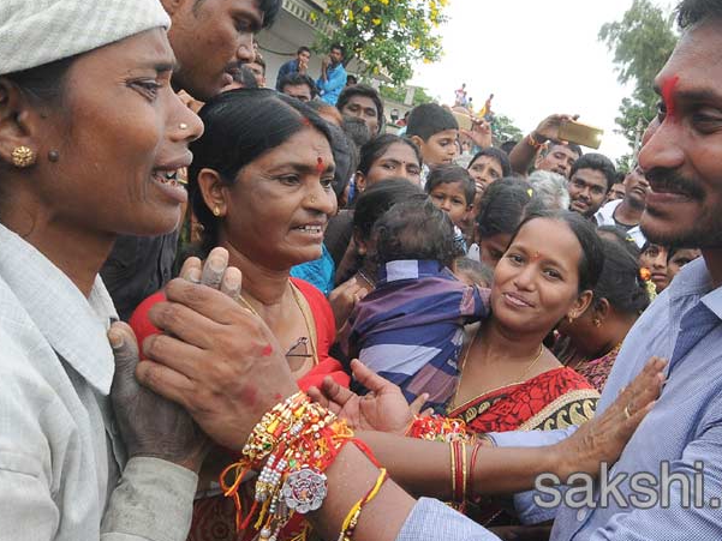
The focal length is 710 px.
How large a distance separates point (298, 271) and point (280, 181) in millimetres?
1224

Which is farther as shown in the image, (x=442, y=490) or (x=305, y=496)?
(x=442, y=490)

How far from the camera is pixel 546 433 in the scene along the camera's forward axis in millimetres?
2333

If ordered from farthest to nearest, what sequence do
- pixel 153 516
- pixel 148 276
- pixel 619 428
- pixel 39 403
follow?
pixel 148 276, pixel 619 428, pixel 153 516, pixel 39 403

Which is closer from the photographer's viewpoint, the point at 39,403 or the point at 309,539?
the point at 39,403

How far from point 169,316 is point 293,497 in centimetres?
46

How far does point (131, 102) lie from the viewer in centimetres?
139

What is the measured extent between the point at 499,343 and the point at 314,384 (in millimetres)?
1051

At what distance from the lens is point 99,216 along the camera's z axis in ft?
4.71

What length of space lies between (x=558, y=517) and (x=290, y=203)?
4.14ft

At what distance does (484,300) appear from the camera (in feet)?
9.84

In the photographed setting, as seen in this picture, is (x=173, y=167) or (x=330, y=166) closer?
(x=173, y=167)

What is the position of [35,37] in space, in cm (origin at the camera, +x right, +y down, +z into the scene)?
(-57, -41, 123)

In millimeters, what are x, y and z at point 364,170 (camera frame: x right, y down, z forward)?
(27, -757, 5380)

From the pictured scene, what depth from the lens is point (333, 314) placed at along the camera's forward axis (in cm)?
283

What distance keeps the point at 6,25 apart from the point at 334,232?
3143mm

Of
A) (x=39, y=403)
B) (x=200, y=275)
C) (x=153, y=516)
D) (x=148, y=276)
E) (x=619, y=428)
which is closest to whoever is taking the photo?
(x=39, y=403)

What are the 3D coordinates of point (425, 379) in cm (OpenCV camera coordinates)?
(24, 40, 266)

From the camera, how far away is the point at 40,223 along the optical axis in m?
1.41

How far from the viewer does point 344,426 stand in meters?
1.62

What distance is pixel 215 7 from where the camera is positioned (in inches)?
109

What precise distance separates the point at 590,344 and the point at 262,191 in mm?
1917

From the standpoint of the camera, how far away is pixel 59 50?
1260 mm
